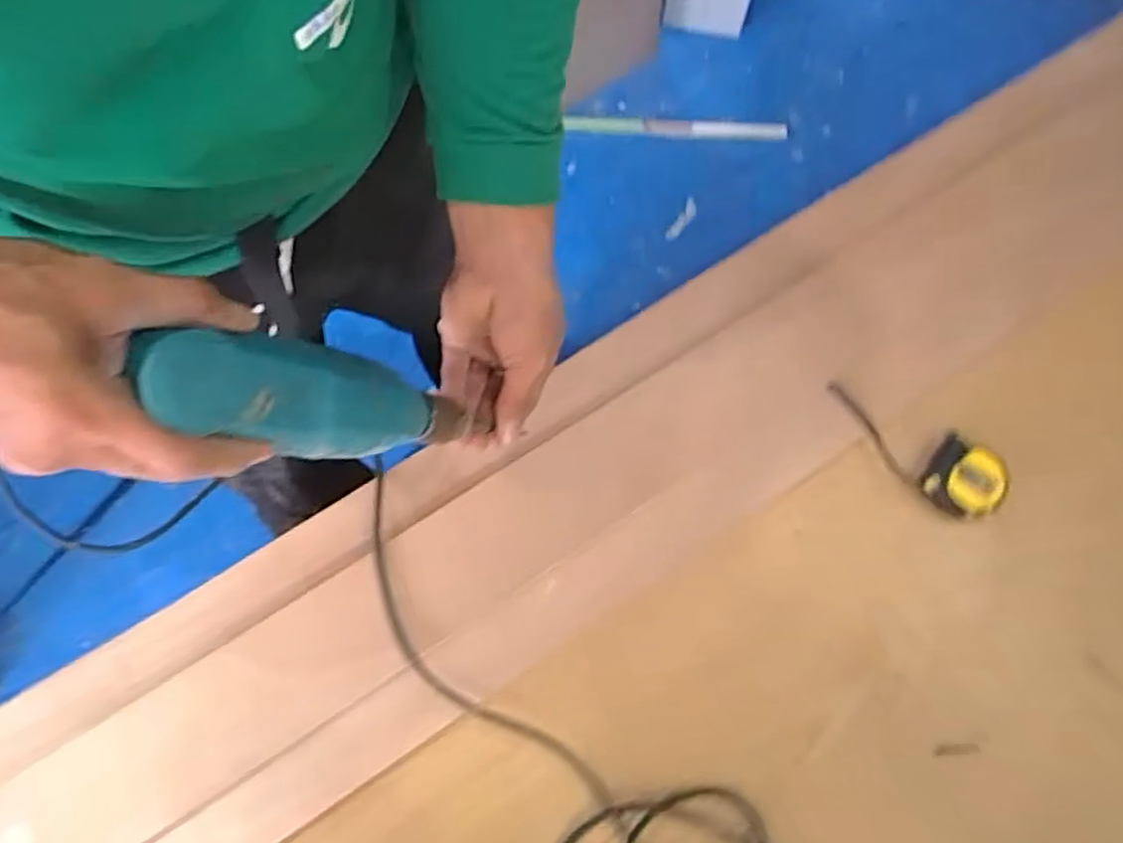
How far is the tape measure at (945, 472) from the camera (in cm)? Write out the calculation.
Opposite edges: (827, 389), (1009, 484)
Real span ≈ 19.5 cm
Span in pixels = sqrt((1009 - 827)^2 + (484 - 389)^2) = 205 px
Focal length ≈ 710 px
Depth = focal length * real span / span in pixels = 710 * 19.5 / 205 = 67.5 cm
